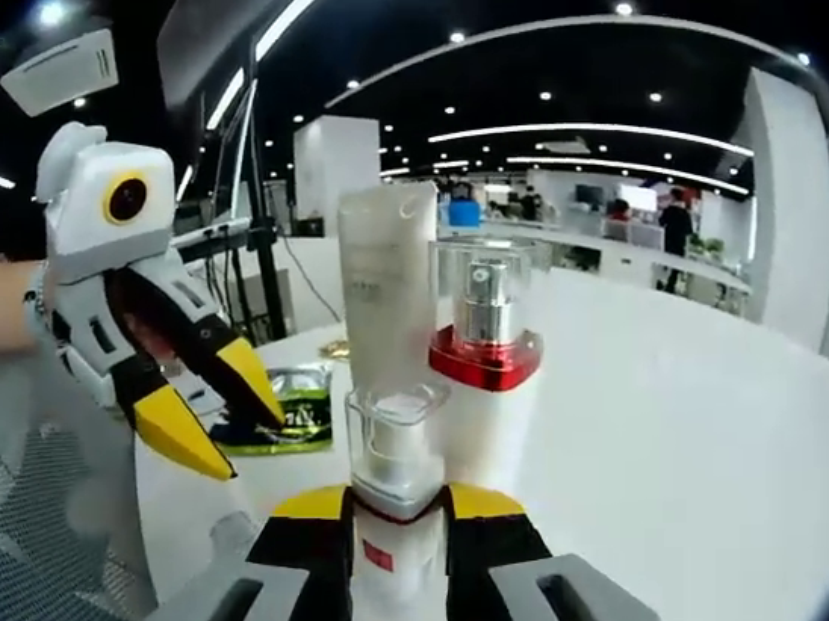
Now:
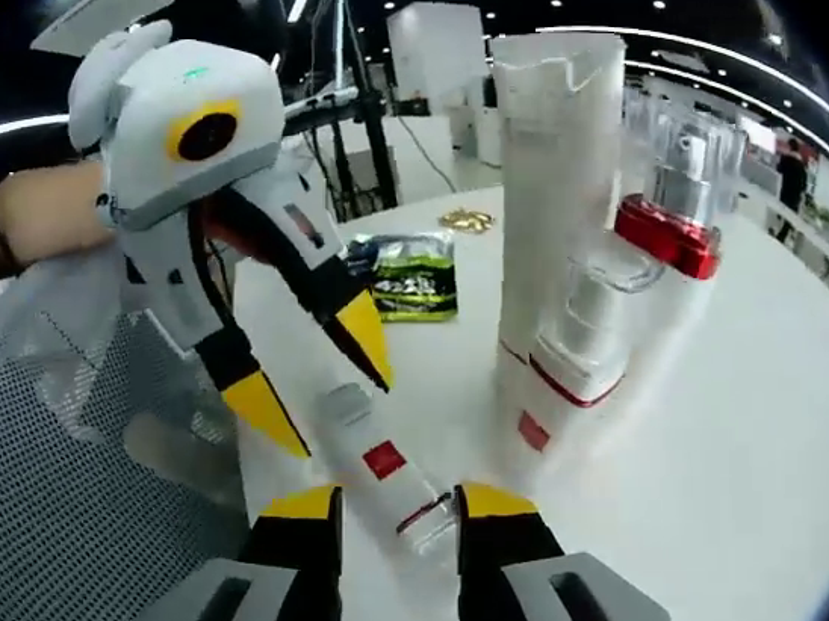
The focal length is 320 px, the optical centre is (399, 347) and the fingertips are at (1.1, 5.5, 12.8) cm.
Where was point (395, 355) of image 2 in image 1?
[276, 486]
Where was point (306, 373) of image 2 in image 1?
[199, 512]
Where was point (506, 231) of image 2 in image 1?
[350, 371]
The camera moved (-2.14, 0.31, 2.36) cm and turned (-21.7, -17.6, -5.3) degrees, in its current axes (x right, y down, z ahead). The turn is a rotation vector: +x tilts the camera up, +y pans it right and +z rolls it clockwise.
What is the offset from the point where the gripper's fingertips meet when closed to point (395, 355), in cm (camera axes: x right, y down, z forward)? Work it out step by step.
Same point in image 1: (276, 486)
Lens distortion: too large to triangulate
Estimated depth ≈ 22.1 cm
Right of the camera = (x - centre x) * depth / focal length = (395 - 399) * 22.1 / 320 = -0.3 cm
Down from the camera = (y - centre y) * depth / focal length = (355 - 347) * 22.1 / 320 = 0.6 cm
Offset = (right, down, depth) - fingertips = (-0.3, 0.6, 22.1) - (1.1, 5.5, 12.8) = (-1.4, -4.9, 9.3) cm
Between the fingers? no
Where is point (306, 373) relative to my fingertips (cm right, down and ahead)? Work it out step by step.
Same point in image 1: (199, 512)
Lens distortion: too large to triangulate
Estimated depth ≈ 21.9 cm
Right of the camera ≈ -6.6 cm
Down from the camera ≈ 1.8 cm
Offset = (right, down, depth) - fingertips = (-6.6, 1.8, 21.9) - (1.1, 5.5, 12.8) = (-7.7, -3.7, 9.1) cm
Between the fingers? no
